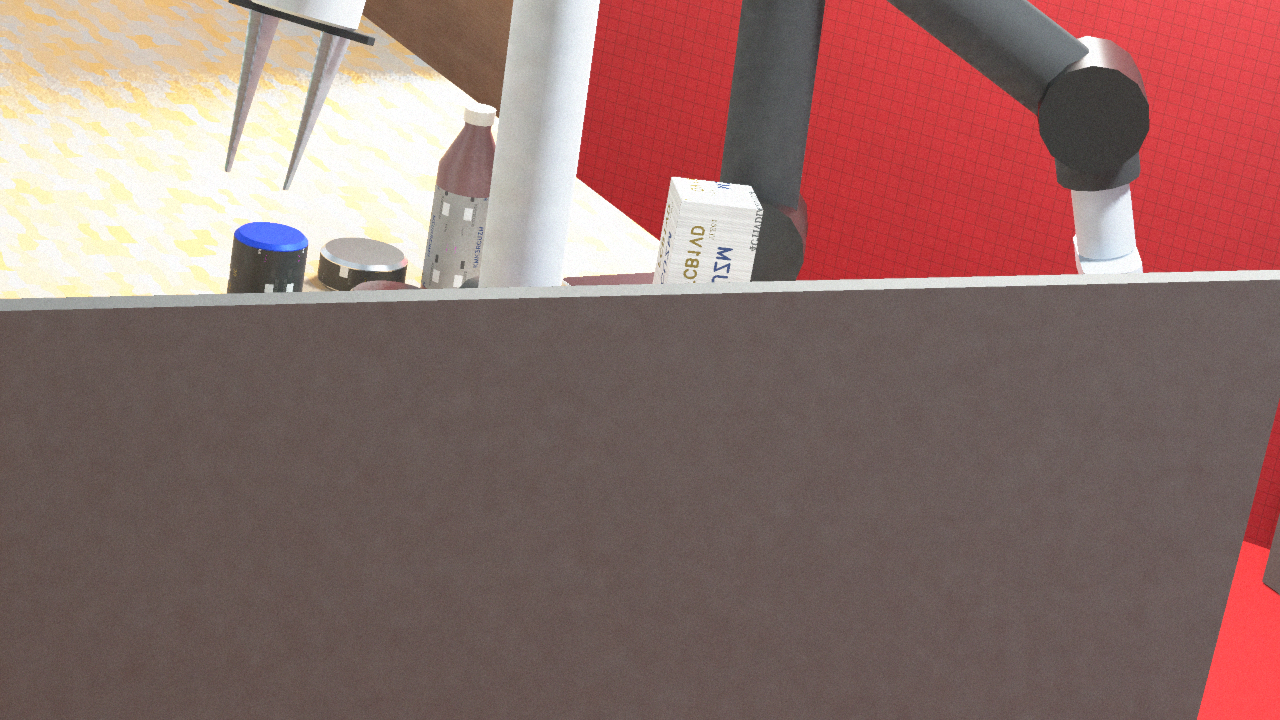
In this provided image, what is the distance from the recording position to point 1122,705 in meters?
2.49

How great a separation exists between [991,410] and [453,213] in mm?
792

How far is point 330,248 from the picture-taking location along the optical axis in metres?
2.97

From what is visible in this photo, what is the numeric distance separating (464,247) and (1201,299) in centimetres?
84.1

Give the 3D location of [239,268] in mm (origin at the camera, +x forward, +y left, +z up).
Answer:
(2709, 353, 81)

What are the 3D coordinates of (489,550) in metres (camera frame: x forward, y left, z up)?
(2.131, 0.104, -0.132)

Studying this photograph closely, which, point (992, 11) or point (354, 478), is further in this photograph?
point (992, 11)

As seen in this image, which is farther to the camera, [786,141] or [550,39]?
[786,141]

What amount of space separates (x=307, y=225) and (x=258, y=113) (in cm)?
36.5

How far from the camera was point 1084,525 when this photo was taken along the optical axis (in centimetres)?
238.9

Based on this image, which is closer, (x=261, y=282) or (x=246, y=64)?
(x=246, y=64)

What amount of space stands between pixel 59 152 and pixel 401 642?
1.24 meters

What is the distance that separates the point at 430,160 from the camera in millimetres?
3397

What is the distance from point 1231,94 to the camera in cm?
489.3

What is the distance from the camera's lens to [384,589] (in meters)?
2.10

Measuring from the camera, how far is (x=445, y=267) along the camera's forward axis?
295.1 cm

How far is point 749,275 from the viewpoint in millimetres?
2751
